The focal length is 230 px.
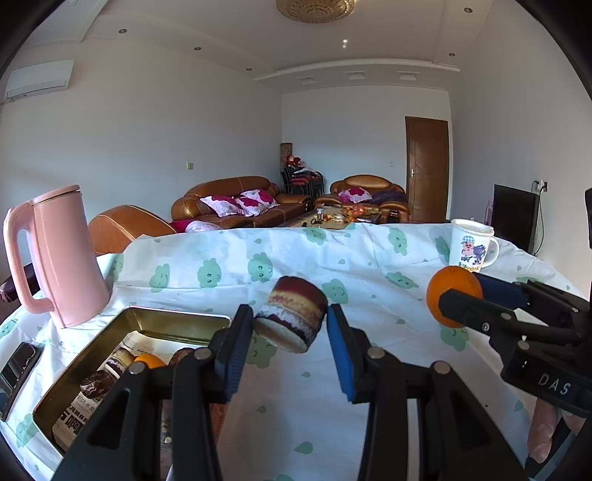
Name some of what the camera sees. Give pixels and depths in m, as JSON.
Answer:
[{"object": "cloth-covered desk", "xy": [369, 266], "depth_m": 0.408}, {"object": "layered round cake slice", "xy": [292, 313], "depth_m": 0.105}]

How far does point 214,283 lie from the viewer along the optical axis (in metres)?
0.368

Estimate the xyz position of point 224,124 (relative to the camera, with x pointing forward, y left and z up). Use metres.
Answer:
(3.015, 1.013, 2.010)

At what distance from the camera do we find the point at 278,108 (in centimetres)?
420.1

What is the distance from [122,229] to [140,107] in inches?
73.17

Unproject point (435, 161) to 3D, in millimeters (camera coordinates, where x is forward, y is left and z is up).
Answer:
(3437, -2808, 1756)

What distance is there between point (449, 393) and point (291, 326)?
7.5 cm

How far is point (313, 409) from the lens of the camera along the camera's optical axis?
0.156 meters

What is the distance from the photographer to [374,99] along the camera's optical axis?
3.472 m

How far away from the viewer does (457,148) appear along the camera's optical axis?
2.978m

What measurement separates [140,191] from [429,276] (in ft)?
8.734

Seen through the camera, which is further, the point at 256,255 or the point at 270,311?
the point at 256,255

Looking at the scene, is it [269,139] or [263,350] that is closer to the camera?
[263,350]

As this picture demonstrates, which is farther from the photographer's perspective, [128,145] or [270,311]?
[128,145]

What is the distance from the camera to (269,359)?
0.215 meters

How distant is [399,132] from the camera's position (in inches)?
138.84

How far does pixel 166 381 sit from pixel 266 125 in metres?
4.666

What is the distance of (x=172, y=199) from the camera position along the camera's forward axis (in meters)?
2.478
